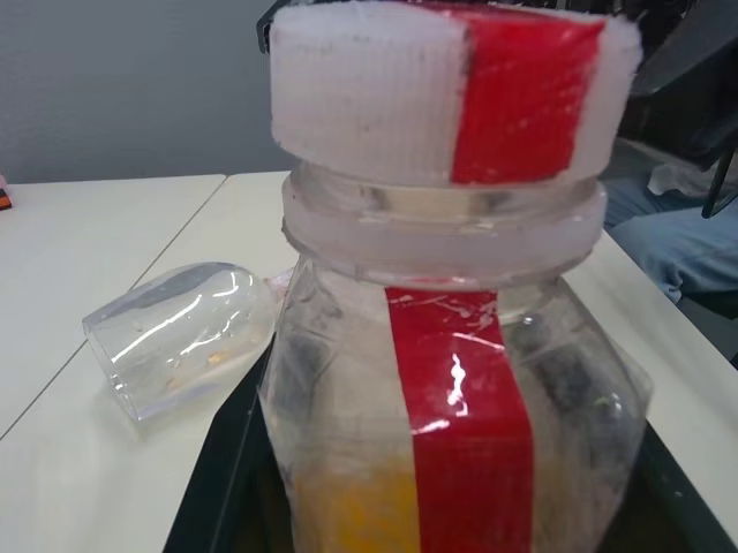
point column 511, row 130 z-depth: 60 mm
depth reading for point column 46, row 354: 297 mm
camera depth of point column 159, row 439: 230 mm
point column 629, row 290 camera depth: 321 mm
point column 367, row 106 → point column 382, row 283 length: 24 mm
3D dist point column 46, row 354 to point column 629, row 290: 398 mm
